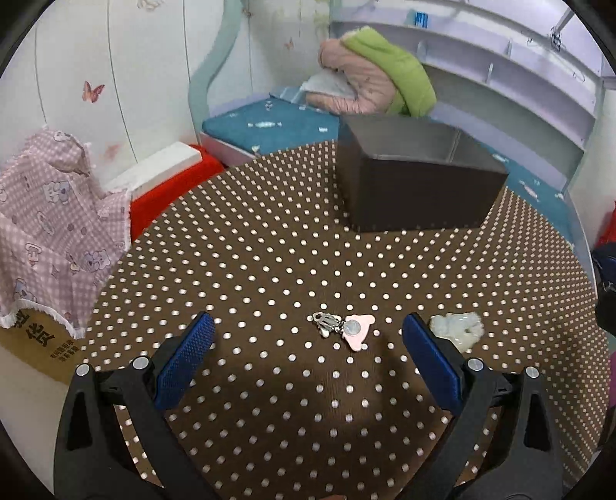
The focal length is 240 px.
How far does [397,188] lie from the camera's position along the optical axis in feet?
0.505

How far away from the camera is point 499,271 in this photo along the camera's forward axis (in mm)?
157

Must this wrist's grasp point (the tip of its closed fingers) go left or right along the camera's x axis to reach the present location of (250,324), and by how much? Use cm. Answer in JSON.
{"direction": "left", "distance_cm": 3.5}

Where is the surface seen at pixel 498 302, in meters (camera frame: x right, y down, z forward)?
(0.151, 0.044, 0.138)

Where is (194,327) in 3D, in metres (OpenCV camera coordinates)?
(-0.051, 0.036, 0.093)

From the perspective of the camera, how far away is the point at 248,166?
0.825ft

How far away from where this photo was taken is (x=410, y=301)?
0.474 feet

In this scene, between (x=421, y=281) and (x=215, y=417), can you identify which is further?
(x=421, y=281)

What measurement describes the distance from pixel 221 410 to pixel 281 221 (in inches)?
5.78

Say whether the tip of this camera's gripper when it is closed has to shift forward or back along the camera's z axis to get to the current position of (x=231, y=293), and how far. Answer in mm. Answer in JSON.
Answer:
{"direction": "forward", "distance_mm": 18}

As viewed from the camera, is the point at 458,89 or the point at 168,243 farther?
the point at 458,89

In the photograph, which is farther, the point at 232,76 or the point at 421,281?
the point at 232,76

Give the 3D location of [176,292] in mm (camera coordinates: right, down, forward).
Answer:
(-94, 31, 147)

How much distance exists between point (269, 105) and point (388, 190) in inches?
54.17

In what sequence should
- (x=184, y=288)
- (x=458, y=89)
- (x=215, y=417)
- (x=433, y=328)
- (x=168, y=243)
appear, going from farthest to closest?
(x=458, y=89) > (x=168, y=243) > (x=184, y=288) > (x=433, y=328) > (x=215, y=417)

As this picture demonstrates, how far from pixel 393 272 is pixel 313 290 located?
0.058m

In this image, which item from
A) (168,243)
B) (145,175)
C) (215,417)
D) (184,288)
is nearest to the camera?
(215,417)

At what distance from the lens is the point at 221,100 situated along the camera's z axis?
1107mm

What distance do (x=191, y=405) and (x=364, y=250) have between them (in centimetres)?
15.7

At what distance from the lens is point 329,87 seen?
107.0 centimetres

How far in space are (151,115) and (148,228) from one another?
3.757 feet

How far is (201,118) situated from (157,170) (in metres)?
0.443

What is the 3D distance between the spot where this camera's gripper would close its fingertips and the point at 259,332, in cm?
3.3

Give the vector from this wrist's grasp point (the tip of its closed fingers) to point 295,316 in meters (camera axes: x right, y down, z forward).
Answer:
(-0.007, 0.007, 0.009)

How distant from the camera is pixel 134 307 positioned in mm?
136

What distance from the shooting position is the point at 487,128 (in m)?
1.013

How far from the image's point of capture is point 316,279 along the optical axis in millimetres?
157
